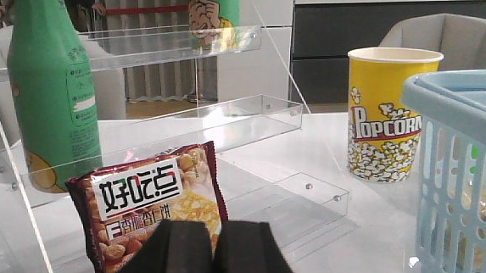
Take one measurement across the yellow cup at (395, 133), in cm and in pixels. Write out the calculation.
Real size ≈ 19.6 cm
Endpoints: (395, 47), (395, 181)
Size in the image = 181 - 47 = 134 px
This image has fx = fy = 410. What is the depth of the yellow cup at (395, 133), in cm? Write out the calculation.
Distance from the camera = focal length · real size / size in the image = 410 · 19.6 / 134 = 60.0 cm
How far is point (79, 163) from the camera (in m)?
0.363
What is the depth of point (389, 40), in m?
1.601
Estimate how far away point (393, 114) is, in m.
0.552
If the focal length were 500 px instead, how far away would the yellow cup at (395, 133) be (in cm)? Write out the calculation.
Distance from the camera = focal length · real size / size in the image = 500 · 19.6 / 134 = 73.1 cm
